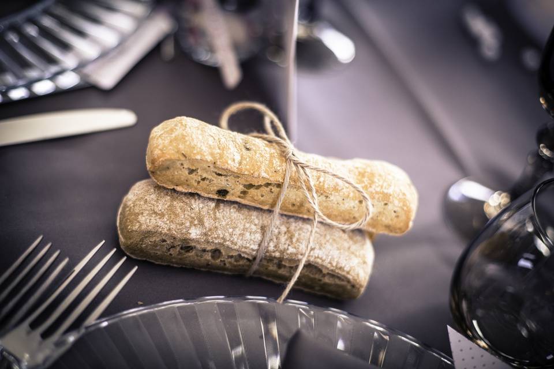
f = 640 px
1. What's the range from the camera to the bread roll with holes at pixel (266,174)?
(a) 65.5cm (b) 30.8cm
b
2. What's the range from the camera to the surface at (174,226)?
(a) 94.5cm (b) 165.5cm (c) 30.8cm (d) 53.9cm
c
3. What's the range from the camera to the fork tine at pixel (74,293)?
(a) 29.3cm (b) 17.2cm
a
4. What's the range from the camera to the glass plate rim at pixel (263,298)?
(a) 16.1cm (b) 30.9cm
b
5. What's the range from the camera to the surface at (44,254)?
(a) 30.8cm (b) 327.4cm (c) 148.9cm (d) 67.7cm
a
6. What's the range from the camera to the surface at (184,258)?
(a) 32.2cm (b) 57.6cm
a
